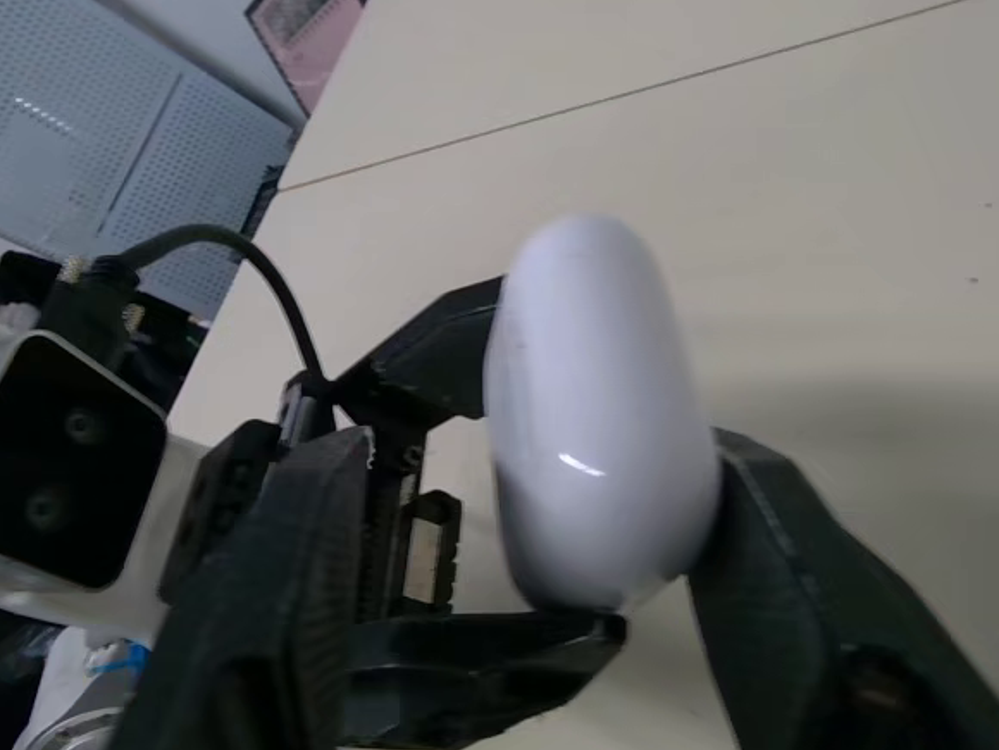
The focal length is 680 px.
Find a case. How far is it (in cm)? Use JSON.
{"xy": [591, 393], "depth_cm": 7.5}
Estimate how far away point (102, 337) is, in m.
0.155
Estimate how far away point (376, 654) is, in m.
0.097
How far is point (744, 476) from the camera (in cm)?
7.4
